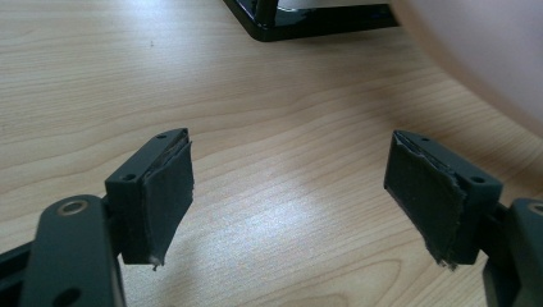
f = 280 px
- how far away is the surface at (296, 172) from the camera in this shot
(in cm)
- 16.9 centimetres.
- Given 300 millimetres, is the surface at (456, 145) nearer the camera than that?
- Yep.
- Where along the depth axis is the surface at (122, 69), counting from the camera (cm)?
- 18.8 centimetres.
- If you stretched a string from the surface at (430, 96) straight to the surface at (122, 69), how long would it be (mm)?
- 254 millimetres.
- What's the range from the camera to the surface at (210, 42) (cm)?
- 22.6 centimetres.
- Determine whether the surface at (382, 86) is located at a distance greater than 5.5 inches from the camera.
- Yep.
